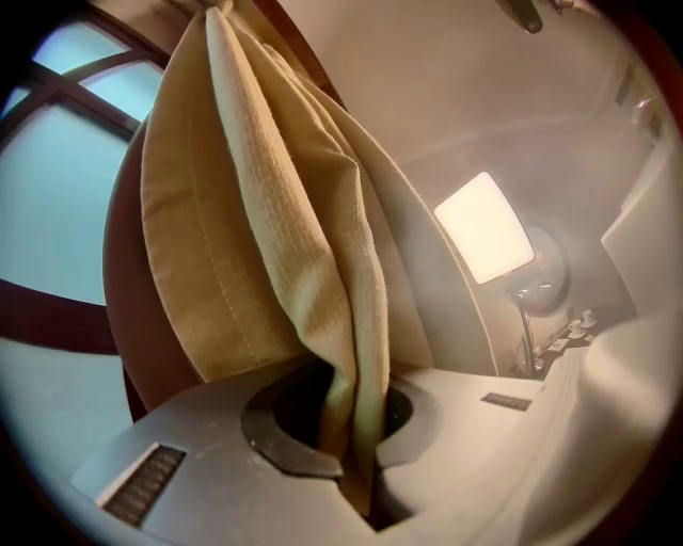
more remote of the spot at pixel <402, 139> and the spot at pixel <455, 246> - The spot at pixel <402, 139>
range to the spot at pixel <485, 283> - 594 millimetres
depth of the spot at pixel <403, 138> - 1010 millimetres
